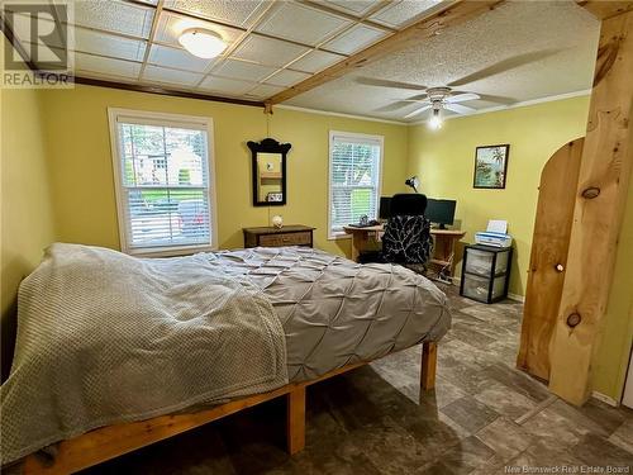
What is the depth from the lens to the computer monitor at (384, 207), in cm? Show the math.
Edges: (386, 196), (383, 219)
True span across the view: about 36.1 cm
Span in pixels = sqrt((386 - 383)^2 + (219 - 196)^2) = 23 px
Focal length: about 310 px
Distance = focal length * true span / span in pixels = 310 * 36.1 / 23 = 486.6 cm
